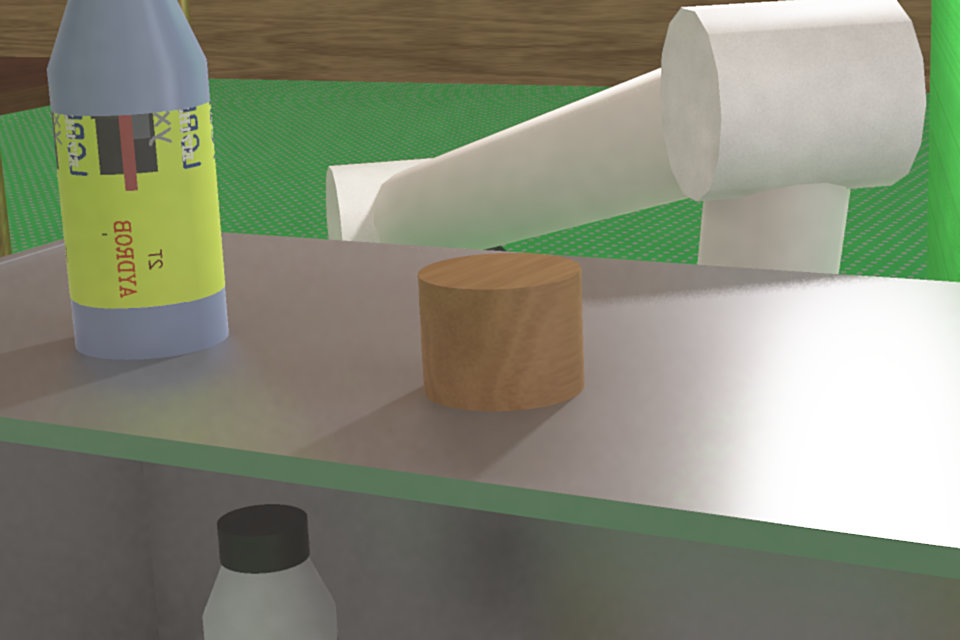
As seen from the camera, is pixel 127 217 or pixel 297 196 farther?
pixel 297 196

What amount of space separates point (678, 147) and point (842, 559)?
0.323 metres

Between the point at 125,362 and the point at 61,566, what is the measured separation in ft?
0.685

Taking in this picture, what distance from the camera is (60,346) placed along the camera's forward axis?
0.524m

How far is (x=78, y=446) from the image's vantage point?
44.7 centimetres

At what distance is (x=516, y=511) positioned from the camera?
0.390m

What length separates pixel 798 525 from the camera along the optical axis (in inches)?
14.13

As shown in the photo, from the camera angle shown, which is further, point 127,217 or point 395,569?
point 395,569

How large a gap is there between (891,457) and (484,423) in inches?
3.87

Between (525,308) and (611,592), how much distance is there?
0.224 meters

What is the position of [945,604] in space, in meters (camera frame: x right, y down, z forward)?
(0.151, 0.092, 0.576)

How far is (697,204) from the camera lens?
2.644m

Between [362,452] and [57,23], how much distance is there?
15.045ft

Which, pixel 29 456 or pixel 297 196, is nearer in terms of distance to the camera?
pixel 29 456

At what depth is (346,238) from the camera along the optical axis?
0.974 meters

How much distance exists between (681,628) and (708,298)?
0.456 feet

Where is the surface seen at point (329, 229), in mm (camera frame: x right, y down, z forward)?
(-87, -53, 1031)

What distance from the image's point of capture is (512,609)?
2.153 feet

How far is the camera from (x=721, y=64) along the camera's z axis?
0.610 metres

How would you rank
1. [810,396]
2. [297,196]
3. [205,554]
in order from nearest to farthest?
[810,396]
[205,554]
[297,196]

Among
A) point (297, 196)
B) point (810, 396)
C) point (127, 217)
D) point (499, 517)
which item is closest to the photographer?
point (810, 396)

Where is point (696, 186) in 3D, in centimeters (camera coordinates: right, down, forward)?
(7.8, -4.8, 64.3)

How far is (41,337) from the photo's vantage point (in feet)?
1.756
